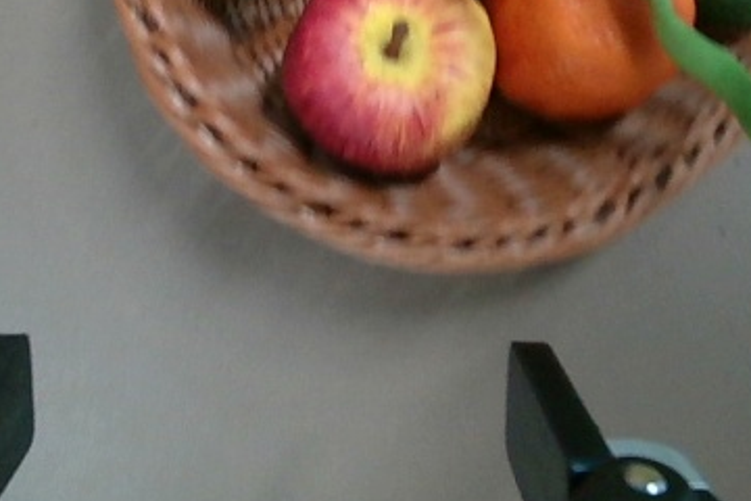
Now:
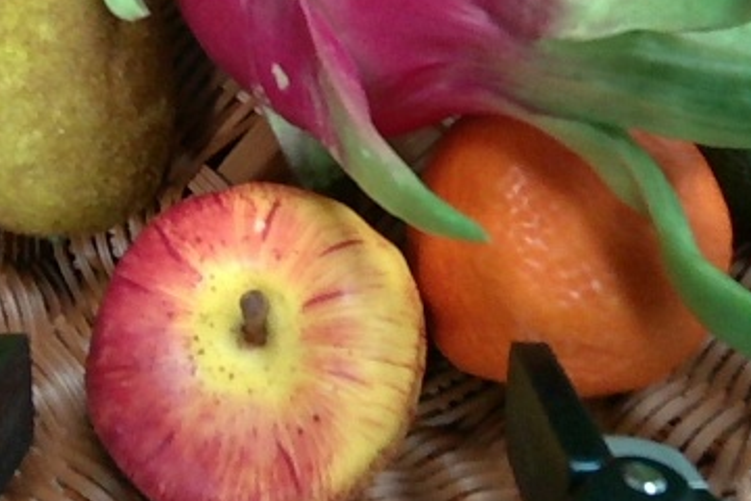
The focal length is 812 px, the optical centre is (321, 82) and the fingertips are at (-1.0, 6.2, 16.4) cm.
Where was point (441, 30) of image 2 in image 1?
out of view
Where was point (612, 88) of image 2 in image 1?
out of view
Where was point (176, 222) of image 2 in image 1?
out of view
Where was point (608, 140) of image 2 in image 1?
out of view
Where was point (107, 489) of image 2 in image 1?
[287, 138]
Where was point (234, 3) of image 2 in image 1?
out of view
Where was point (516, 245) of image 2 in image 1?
[564, 8]
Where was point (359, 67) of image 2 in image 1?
out of view
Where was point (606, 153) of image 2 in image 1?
out of view
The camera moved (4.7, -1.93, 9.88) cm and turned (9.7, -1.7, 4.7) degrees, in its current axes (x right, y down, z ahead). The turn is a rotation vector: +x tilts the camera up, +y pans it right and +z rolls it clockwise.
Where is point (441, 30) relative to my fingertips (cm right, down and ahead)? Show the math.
In image 1: out of view, so can't triangulate
Estimated depth ≈ 16.1 cm
Right of the camera = (x - centre x) * depth / focal length = (441 - 321) * 16.1 / 812 = 2.4 cm
Down from the camera = (y - centre y) * depth / focal length = (30 - 82) * 16.1 / 812 = -1.0 cm
From the fingertips = (right, down, depth) - fingertips = (2.4, -1.0, 16.1) - (-1.0, 6.2, 16.4) = (3.4, -7.2, -0.3) cm
Between the fingers? no
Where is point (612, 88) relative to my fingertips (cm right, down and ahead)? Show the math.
In image 1: out of view, so can't triangulate
Estimated depth ≈ 14.7 cm
Right of the camera = (x - centre x) * depth / focal length = (612 - 321) * 14.7 / 812 = 5.3 cm
Down from the camera = (y - centre y) * depth / focal length = (88 - 82) * 14.7 / 812 = 0.1 cm
From the fingertips = (right, down, depth) - fingertips = (5.3, 0.1, 14.7) - (-1.0, 6.2, 16.4) = (6.3, -6.1, -1.7) cm
Between the fingers? no
